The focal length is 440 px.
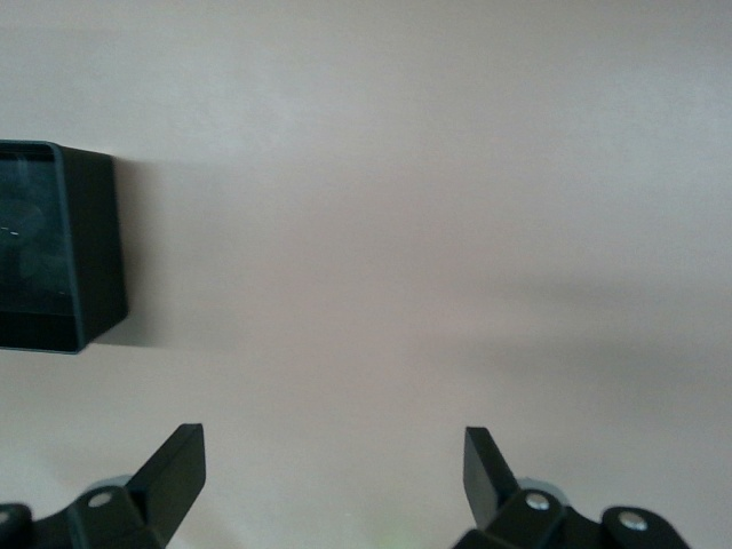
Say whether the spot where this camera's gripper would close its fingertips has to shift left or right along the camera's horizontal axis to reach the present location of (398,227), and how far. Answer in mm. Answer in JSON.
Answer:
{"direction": "right", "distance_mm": 47}

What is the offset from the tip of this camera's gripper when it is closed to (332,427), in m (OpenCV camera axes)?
(-0.040, 0.150, 0.449)

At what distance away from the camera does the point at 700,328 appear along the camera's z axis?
53.2 centimetres

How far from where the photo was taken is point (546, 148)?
0.505 m

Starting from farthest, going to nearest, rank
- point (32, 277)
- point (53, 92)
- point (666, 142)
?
point (32, 277) > point (53, 92) > point (666, 142)

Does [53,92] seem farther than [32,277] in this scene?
No

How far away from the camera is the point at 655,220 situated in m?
0.510

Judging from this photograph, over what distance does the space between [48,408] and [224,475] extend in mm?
283

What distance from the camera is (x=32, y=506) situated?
2.294 ft

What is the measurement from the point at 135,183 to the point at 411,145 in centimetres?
35.3

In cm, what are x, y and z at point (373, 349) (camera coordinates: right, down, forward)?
(0.6, 9.6, 58.1)

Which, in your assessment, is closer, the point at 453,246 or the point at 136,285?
the point at 453,246

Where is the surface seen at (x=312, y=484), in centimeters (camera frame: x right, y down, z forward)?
(-8.1, 30.1, 63.8)

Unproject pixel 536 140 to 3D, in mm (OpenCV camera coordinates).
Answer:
(192, -156, 504)

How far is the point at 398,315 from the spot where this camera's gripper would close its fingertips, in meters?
0.407

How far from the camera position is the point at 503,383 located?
0.574m

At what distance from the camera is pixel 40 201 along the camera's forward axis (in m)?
0.573

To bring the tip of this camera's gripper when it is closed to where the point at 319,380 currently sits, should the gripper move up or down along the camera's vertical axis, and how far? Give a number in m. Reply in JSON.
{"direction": "down", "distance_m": 0.081}

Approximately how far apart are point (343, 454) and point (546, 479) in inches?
10.99

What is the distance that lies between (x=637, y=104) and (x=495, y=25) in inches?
7.07

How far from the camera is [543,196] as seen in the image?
0.517 metres

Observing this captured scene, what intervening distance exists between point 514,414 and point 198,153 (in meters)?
0.525

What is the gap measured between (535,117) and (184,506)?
506mm

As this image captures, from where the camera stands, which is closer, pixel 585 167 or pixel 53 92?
pixel 585 167

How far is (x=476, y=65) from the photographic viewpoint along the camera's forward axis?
0.493 m

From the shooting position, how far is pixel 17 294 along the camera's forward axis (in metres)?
0.606

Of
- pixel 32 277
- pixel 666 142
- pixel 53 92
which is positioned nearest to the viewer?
pixel 666 142
